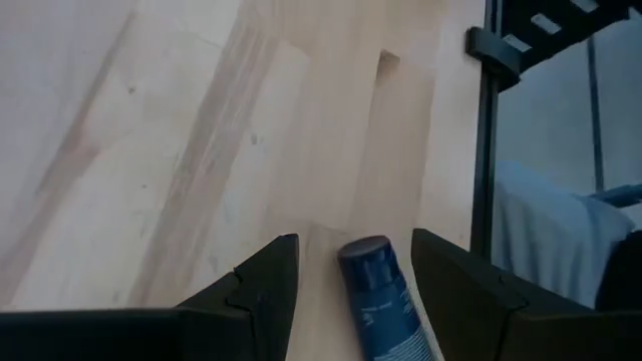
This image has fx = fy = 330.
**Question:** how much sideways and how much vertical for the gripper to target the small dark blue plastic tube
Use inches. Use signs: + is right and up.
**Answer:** [0.6, -1.9]

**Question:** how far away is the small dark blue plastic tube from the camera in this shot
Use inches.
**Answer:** 6.0

